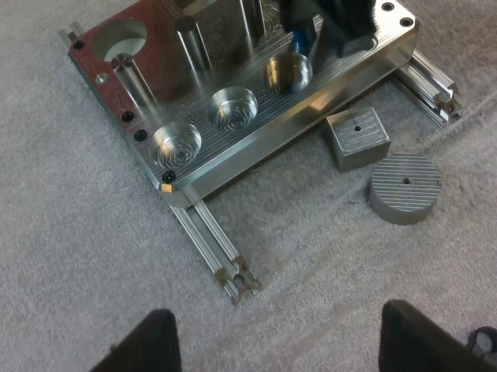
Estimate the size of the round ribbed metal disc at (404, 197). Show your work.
Physical span ≈ 5.4 cm
Endpoints: (402, 224), (409, 154)
Span in pixels = √((409 - 402)² + (224 - 154)²) = 70 px
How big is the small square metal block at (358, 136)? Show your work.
Physical span ≈ 4.7 cm
Endpoints: (350, 110), (367, 164)
Span in pixels = √((367 - 350)² + (164 - 110)²) = 57 px
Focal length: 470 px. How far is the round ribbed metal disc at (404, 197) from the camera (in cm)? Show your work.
Depth = focal length × physical span / span in pixels = 470 × 5.4 / 70 = 36.3 cm
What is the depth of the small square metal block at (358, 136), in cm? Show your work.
Depth = focal length × physical span / span in pixels = 470 × 4.7 / 57 = 38.8 cm
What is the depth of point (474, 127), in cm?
39.5
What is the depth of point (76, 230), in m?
0.40
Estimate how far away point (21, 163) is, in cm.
44.1
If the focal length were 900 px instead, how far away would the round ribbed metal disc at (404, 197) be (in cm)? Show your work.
Depth = focal length × physical span / span in pixels = 900 × 5.4 / 70 = 69.4 cm
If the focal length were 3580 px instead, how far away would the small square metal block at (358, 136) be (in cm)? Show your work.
Depth = focal length × physical span / span in pixels = 3580 × 4.7 / 57 = 295.2 cm
